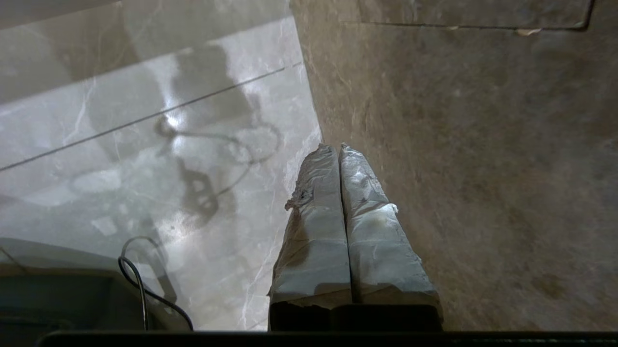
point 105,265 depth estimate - 576 mm
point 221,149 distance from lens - 582 mm
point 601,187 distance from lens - 214 mm
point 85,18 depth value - 422 mm
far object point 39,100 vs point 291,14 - Point 291,14
